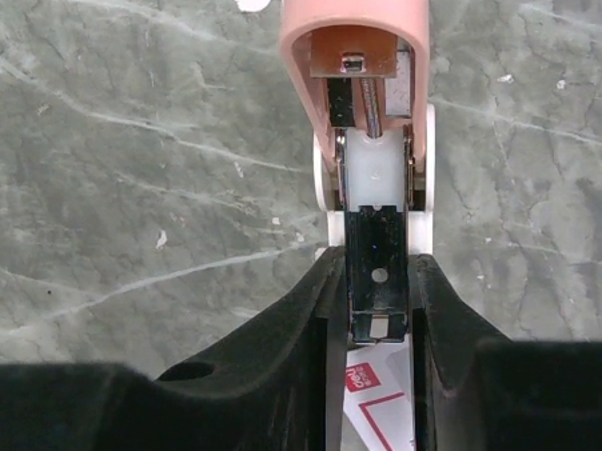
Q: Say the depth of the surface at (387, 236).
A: I'd estimate 141 mm.
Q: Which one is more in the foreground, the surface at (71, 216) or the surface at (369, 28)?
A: The surface at (369, 28).
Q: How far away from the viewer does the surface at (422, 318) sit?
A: The depth is 95 mm.
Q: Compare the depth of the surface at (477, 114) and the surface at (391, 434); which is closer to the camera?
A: The surface at (477, 114).
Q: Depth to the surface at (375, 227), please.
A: The camera is 141 mm from the surface at (375, 227).
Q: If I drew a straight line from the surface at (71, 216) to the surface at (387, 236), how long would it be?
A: I'd say 89 mm.
